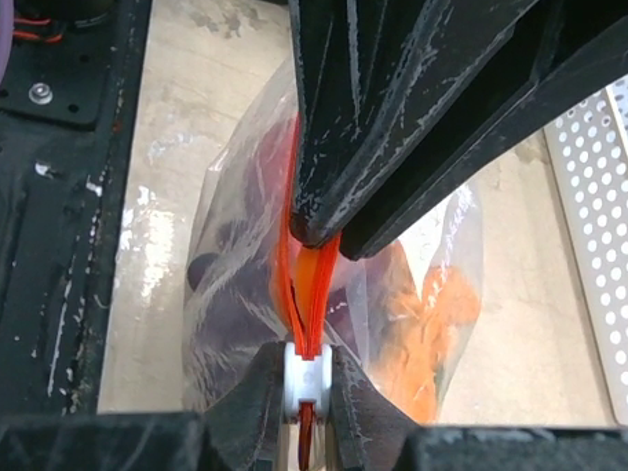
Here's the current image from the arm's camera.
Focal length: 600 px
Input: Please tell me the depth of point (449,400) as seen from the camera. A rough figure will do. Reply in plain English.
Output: As far as I can tell, point (449,400) is 40 cm from the camera.
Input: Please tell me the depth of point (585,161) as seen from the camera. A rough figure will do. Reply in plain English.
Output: As far as I can tell, point (585,161) is 49 cm from the camera.
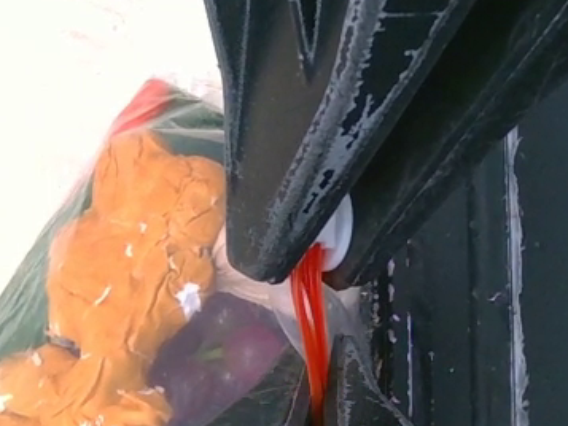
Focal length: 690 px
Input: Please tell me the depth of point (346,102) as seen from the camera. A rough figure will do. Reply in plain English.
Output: As far as I can tell, point (346,102) is 8 cm from the camera.
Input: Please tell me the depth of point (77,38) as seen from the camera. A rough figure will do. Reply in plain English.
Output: As far as I can tell, point (77,38) is 34 cm from the camera.
